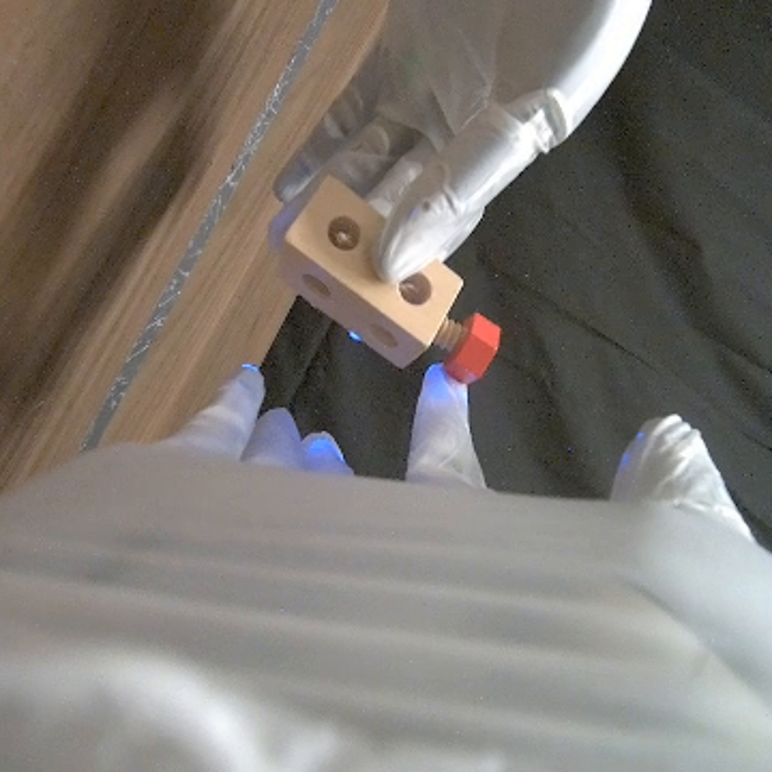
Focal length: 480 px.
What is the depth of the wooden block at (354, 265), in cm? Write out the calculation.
True span ≈ 6.1 cm
Opposite edges: (296, 219), (437, 331)
Span in the image = √((437 − 296)² + (331 − 219)²) = 180 px
Depth = focal length × true span ÷ span in the image = 480 × 6.1 ÷ 180 = 16.3 cm
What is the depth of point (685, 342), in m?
0.65
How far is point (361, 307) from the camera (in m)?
0.17
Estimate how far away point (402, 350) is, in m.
0.17
